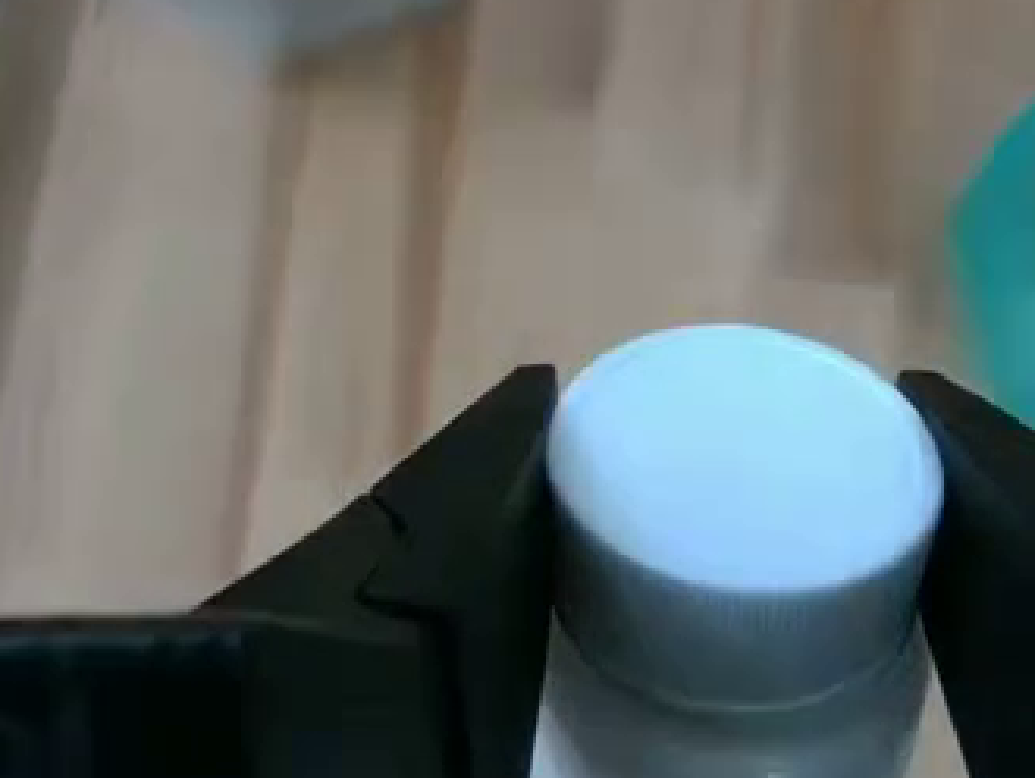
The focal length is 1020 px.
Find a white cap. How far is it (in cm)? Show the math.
Pixel: (744, 472)
Edge pixels: (743, 327), (743, 704)
Apparent size = 704 − 327 = 377 px
True size ≈ 3.4 cm
Depth = focal length × true size ÷ apparent size = 1020 × 3.4 ÷ 377 = 9.2 cm
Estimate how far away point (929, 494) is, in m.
0.09
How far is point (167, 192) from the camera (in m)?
0.29
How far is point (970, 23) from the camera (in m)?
0.32
